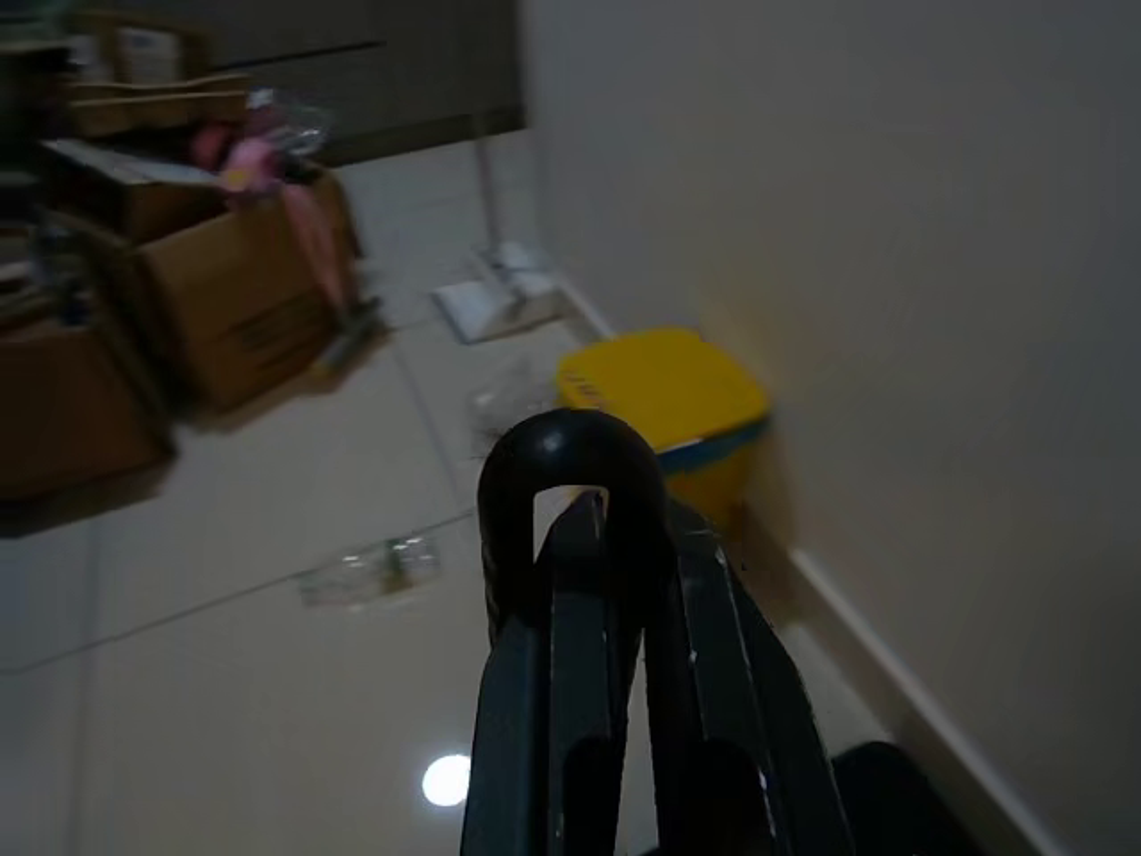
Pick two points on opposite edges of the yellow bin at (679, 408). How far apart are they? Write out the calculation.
Actual size ≈ 24.3 cm
Endpoints: (600, 343), (750, 466)
Apparent size = √((750 − 600)² + (466 − 343)²) = 194 px
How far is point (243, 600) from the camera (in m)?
0.942
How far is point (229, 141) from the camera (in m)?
1.203
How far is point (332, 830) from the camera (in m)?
0.776
